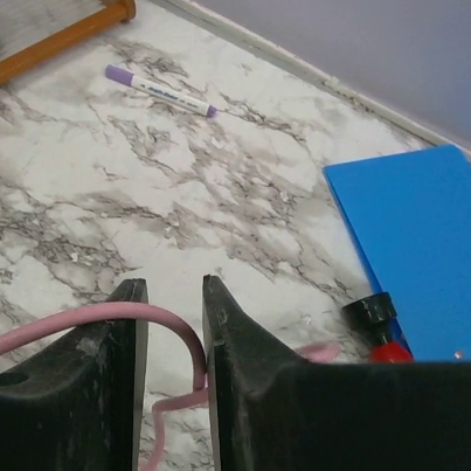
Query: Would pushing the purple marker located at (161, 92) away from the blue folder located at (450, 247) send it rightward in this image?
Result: no
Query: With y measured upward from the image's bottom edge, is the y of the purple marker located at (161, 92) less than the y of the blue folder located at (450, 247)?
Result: no
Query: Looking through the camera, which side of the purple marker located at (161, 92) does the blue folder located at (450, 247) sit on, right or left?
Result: right
